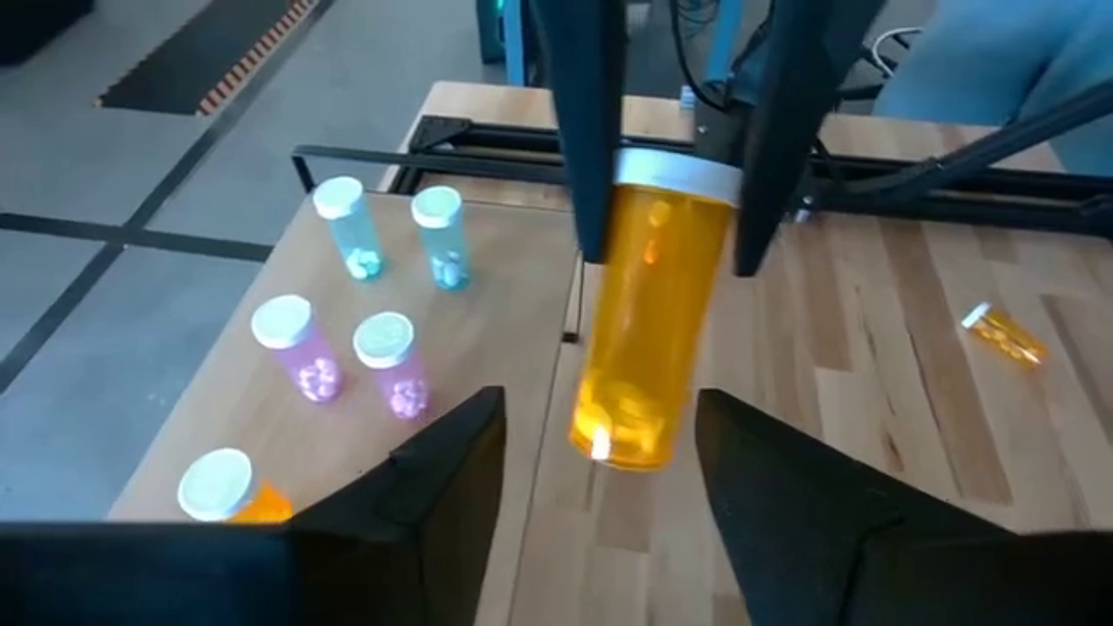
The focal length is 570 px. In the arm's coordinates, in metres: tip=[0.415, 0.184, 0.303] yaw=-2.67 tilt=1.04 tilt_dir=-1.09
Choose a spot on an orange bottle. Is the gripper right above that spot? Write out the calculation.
Orange bottle: pixel (673, 188)
Going straight down, the gripper lands at: (610, 437)
Error right in the picture ≈ 0.013 m
Error up in the picture ≈ 0.034 m
Picture right, in the arm's axes = (cos(yaw), sin(yaw)) = (cos(-2.67), sin(-2.67)) = (-0.891, -0.454)
Picture up, in the arm's axes = (-sin(yaw), cos(yaw)) = (0.454, -0.891)
Move = error right × picture right + error up × picture up = 0.013 × (-0.891, -0.454) + 0.034 × (0.454, -0.891) = (0.004, -0.036) m
Target = tip + move = (0.415, 0.184) + (0.004, -0.036) = (0.419, 0.148) m
Distance to move = √(0.004² + (-0.036)²) = 0.036 m
Lined up (within 0.02 m)? 0.036 ≥ 0.02, so no
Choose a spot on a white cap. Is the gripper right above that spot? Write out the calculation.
White cap: pixel (218, 486)
Going straight down, the gripper lands at: (610, 437)
Error right in the picture ≈ -0.141 m
Error up in the picture ≈ 0.029 m (measured parallel to the ground, though from here the point appears below the landing spot)
Picture right, in the arm's axes = (cos(yaw), sin(yaw)) = (cos(-2.67), sin(-2.67)) = (-0.891, -0.454)
Picture up, in the arm's axes = (-sin(yaw), cos(yaw)) = (0.454, -0.891)
Move = error right × picture right + error up × picture up = -0.141 × (-0.891, -0.454) + 0.029 × (0.454, -0.891) = (0.139, 0.038) m
Target = tip + move = (0.415, 0.184) + (0.139, 0.038) = (0.554, 0.222) m
Distance to move = √(0.139² + 0.038²) = 0.144 m
Lined up (within 0.02 m)? 0.144 ≥ 0.02, so no
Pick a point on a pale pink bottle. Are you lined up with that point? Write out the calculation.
Pale pink bottle: pixel (284, 329)
Going straight down, the gripper lands at: (610, 437)
Error right in the picture ≈ -0.138 m
Error up in the picture ≈ 0.103 m
Picture right, in the arm's axes = (cos(yaw), sin(yaw)) = (cos(-2.67), sin(-2.67)) = (-0.891, -0.454)
Picture up, in the arm's axes = (-sin(yaw), cos(yaw)) = (0.454, -0.891)
Move = error right × picture right + error up × picture up = -0.138 × (-0.891, -0.454) + 0.103 × (0.454, -0.891) = (0.170, -0.029) m
Target = tip + move = (0.415, 0.184) + (0.170, -0.029) = (0.585, 0.155) m
Distance to move = √(0.170² + (-0.029)²) = 0.172 m
Lined up (within 0.02 m)? 0.172 ≥ 0.02, so no
